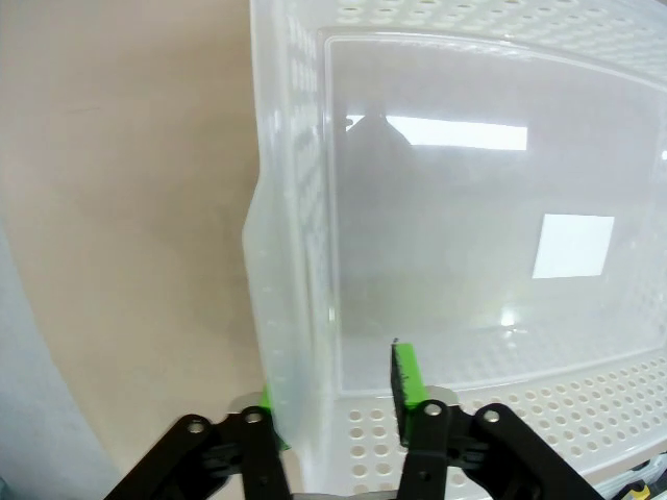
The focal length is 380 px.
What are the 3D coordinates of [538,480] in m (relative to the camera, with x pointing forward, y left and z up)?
(0.070, -0.050, -0.054)

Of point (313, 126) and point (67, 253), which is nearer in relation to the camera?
point (313, 126)

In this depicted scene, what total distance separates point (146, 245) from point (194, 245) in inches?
1.02

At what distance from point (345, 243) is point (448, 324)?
0.234 ft

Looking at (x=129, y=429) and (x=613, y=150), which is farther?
(x=129, y=429)

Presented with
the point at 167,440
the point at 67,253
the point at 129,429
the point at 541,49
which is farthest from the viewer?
the point at 129,429

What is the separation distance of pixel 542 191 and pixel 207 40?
16.4cm

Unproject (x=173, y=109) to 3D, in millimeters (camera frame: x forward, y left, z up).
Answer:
(143, 68, 62)

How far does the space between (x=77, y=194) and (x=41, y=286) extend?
0.072m

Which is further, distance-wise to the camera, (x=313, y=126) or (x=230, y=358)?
(x=230, y=358)

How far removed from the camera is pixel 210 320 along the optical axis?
0.186 m

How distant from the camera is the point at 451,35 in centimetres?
13.3

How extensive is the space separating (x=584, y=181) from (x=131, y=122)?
0.216m

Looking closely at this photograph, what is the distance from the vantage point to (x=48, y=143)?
0.145m

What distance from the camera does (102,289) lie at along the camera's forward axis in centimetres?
17.9

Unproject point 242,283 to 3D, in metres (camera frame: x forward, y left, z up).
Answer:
(0.178, 0.044, -0.014)

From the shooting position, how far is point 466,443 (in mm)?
97

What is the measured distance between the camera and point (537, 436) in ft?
0.280

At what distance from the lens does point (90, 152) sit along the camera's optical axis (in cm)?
14.8

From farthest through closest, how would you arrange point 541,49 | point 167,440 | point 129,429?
1. point 129,429
2. point 541,49
3. point 167,440

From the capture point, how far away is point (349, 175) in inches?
6.19

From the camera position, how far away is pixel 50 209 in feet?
0.523

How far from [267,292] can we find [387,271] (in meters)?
0.090
